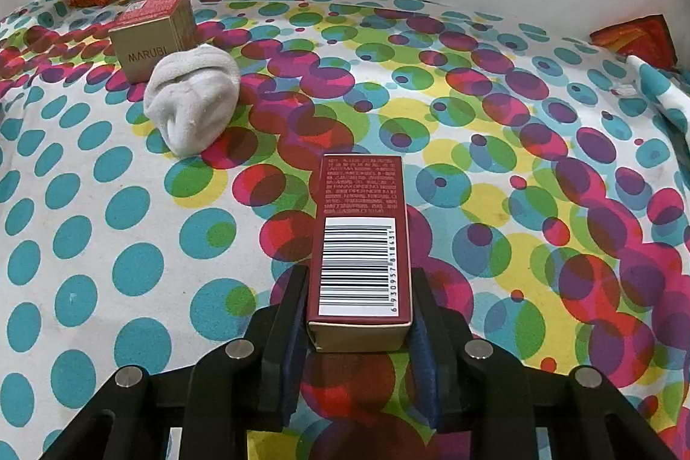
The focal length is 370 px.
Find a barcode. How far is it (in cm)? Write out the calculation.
Position in the image: (358, 264)
Edges: (321, 267), (397, 267)
Apparent span = 397 - 321 = 76 px
Actual span ≈ 2.1 cm
Distance = focal length * actual span / apparent span = 370 * 2.1 / 76 = 10.2 cm
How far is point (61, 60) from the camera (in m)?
0.237
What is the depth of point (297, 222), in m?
0.146
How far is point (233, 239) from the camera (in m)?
0.141
